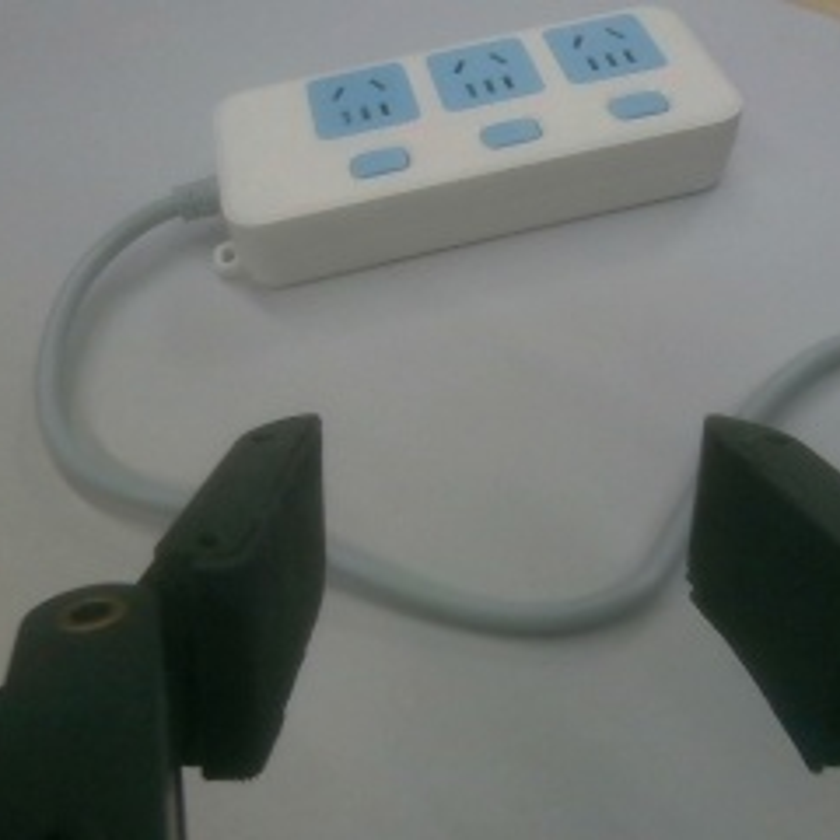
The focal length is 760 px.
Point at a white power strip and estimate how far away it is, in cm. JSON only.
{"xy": [435, 148], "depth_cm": 23.6}
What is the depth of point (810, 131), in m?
0.271
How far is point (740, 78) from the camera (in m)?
0.290
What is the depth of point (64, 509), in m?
0.212
